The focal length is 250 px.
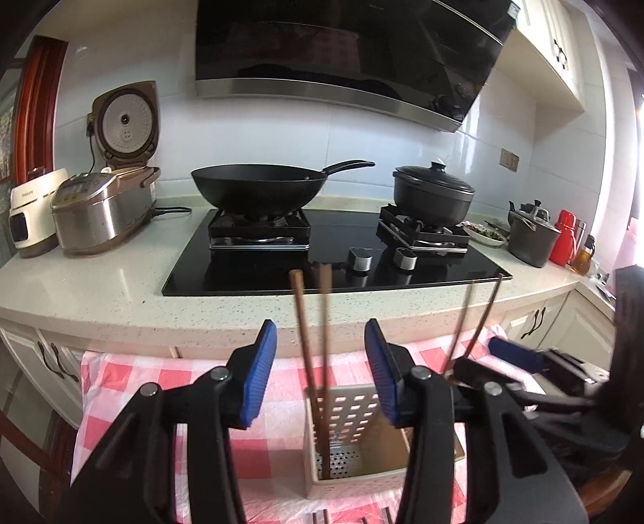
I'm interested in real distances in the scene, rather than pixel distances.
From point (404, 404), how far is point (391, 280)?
398 millimetres

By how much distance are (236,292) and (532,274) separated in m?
0.83

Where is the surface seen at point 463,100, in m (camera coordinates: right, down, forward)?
(0.498, -0.575, 0.623)

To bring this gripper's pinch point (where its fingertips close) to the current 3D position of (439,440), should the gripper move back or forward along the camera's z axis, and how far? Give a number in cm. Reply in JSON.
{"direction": "back", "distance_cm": 8.0}

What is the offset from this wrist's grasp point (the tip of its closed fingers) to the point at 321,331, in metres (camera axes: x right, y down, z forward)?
(0.001, 0.058, 0.207)

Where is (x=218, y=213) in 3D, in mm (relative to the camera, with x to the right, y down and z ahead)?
(-231, -117, 522)

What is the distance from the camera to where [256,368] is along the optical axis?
88mm

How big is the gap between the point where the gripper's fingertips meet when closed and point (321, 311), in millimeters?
225

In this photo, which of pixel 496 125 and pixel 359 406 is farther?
pixel 496 125

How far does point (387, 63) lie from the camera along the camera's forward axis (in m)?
0.53

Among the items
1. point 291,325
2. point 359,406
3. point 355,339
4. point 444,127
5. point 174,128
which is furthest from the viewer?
point 444,127

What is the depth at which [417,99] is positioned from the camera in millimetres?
637

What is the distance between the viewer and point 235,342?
1.044 feet

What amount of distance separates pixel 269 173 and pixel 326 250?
276mm

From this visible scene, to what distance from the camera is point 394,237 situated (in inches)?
26.19

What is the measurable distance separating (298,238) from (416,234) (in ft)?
0.95

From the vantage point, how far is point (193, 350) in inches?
13.33

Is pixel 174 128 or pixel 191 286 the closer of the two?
pixel 191 286

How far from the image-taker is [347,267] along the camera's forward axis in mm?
485

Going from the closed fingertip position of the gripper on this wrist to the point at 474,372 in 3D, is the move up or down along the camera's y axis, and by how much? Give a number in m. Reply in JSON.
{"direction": "down", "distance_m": 0.032}

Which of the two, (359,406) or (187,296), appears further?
(187,296)

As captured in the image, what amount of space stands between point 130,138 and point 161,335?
2.167 ft

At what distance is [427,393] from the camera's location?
0.07 metres

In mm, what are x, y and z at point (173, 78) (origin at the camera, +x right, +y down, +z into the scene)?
(-489, -617, 536)

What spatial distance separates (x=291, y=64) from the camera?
0.51 meters

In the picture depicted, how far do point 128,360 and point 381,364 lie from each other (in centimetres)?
43.2

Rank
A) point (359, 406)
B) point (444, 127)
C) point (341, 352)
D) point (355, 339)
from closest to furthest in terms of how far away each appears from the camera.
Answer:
point (359, 406), point (355, 339), point (341, 352), point (444, 127)
